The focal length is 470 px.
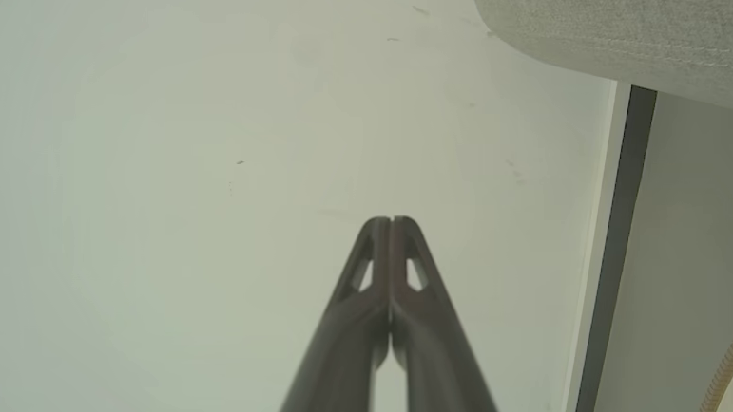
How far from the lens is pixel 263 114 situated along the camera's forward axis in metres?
0.622

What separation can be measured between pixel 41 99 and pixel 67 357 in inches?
15.94

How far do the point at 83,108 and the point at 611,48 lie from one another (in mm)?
604

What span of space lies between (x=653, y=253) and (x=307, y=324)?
0.561 meters

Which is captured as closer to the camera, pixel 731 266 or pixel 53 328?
pixel 731 266

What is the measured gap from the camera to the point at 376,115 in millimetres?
631

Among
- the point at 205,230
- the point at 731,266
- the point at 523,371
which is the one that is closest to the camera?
the point at 731,266

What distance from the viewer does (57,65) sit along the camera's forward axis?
0.580 meters

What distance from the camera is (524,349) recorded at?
32.22 inches

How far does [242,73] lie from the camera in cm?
59.9

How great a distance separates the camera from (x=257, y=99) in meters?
0.613

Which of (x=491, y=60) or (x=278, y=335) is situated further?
(x=278, y=335)

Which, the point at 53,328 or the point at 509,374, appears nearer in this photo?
the point at 53,328

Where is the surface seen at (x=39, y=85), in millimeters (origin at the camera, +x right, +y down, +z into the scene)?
(-395, -145, 588)

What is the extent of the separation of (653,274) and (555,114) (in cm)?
30.3

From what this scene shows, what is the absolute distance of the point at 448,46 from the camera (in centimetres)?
60.0

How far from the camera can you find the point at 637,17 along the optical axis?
0.202m

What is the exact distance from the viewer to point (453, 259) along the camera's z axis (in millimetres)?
729

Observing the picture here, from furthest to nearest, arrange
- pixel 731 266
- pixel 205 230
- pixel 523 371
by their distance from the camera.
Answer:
pixel 523 371
pixel 205 230
pixel 731 266

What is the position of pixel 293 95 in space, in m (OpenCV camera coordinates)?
(-0.094, -0.143, 0.614)

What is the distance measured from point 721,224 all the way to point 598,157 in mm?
190

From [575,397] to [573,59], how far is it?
0.772 meters

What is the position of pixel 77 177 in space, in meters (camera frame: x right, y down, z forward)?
(-0.379, -0.038, 0.637)
